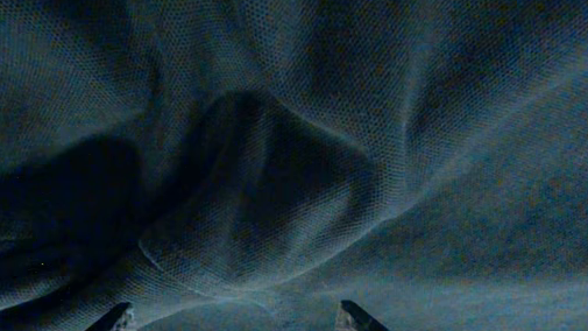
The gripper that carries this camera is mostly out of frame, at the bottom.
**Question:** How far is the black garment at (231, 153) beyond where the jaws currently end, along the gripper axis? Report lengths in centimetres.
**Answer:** Close to 2.8 cm.

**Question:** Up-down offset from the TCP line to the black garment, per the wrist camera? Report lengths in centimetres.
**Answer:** Approximately 3.5 cm up.

